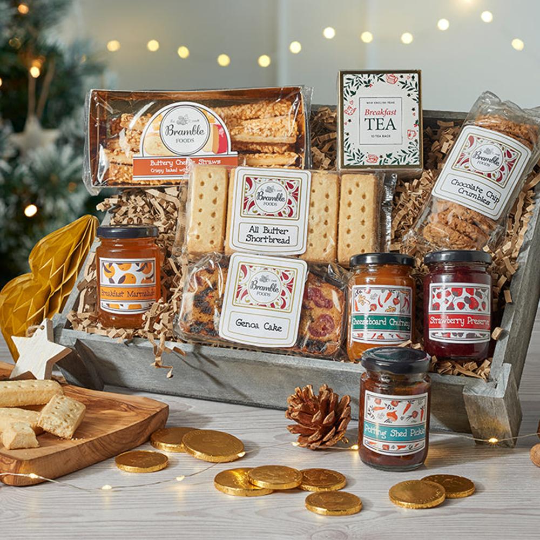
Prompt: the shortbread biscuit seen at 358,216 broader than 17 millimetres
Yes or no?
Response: yes

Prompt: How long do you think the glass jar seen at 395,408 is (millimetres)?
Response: 83 millimetres or so.

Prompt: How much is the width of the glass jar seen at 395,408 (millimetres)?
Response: Maybe 47 millimetres.

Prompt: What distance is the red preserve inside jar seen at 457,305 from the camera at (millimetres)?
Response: It's 768 millimetres away.

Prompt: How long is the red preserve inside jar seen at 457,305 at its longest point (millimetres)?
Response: 79 millimetres.

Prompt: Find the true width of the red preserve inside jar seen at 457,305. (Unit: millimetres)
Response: It's about 48 millimetres across.

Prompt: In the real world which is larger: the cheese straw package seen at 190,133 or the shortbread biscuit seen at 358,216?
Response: The cheese straw package, at its longest.

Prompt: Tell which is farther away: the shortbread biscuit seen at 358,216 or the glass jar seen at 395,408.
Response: The shortbread biscuit is the farther one.

